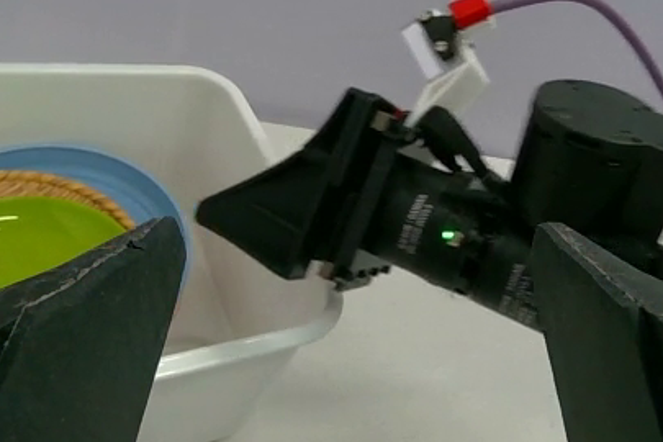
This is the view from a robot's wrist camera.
Exercise: find the lateral displacement from the fingertips to the white plastic bin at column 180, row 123.

Roughly 16.4 cm to the left.

hmm, the light blue plate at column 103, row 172... left of my hand or right?

The light blue plate? left.

Along the direction of approach, how far does the white plastic bin lie ahead of the tips?

Roughly 29.1 cm ahead of the tips.

How far must you still advance to be level with the light blue plate?

That'd be 23.0 cm.

